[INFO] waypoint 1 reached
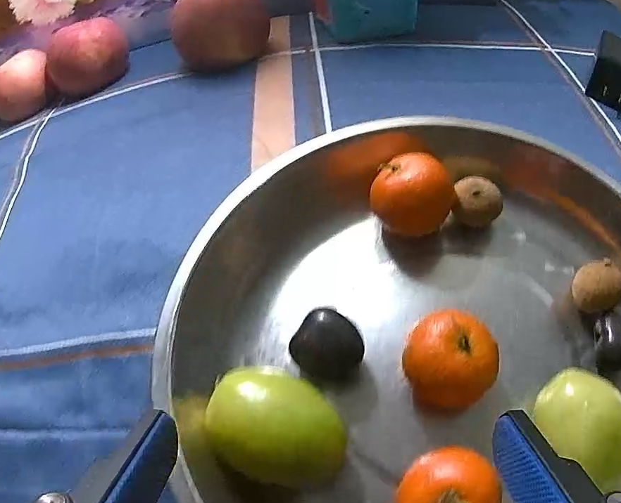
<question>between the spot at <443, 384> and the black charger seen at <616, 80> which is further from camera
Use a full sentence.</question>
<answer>Of the two, the spot at <443, 384> and the black charger seen at <616, 80>, the farther is the black charger seen at <616, 80>.</answer>
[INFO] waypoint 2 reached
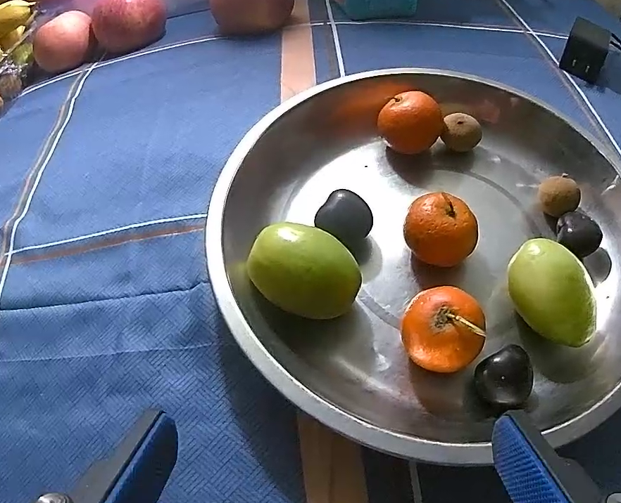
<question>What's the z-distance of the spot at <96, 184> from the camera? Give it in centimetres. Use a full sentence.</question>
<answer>The photo places the spot at <96, 184> at a depth of 26.9cm.</answer>
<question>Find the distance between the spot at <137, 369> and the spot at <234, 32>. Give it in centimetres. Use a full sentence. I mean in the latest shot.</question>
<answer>From the spot at <137, 369> to the spot at <234, 32> it is 30.7cm.</answer>
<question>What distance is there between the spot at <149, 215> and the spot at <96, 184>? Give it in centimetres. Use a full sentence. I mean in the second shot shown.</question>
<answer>The vector from the spot at <149, 215> to the spot at <96, 184> has a length of 6.2cm.</answer>
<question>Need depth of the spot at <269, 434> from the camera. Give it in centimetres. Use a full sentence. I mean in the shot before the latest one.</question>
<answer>The spot at <269, 434> lies at roughly 12.8cm from the camera.</answer>
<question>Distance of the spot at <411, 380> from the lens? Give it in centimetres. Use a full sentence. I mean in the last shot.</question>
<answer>Along the camera's viewing axis, the spot at <411, 380> is 18.0cm out.</answer>
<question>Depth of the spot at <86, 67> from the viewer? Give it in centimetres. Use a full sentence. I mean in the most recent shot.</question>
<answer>The photo places the spot at <86, 67> at a depth of 36.9cm.</answer>
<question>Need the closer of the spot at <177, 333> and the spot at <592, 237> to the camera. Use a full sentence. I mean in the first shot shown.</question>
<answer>Comparing how far the spot at <177, 333> and the spot at <592, 237> are from the camera, the nearer is the spot at <177, 333>.</answer>
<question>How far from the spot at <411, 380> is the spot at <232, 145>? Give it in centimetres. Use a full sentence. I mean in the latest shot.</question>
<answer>The segment joining the spot at <232, 145> and the spot at <411, 380> has a length of 18.0cm.</answer>
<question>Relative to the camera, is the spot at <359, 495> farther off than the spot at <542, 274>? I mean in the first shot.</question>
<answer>No.</answer>
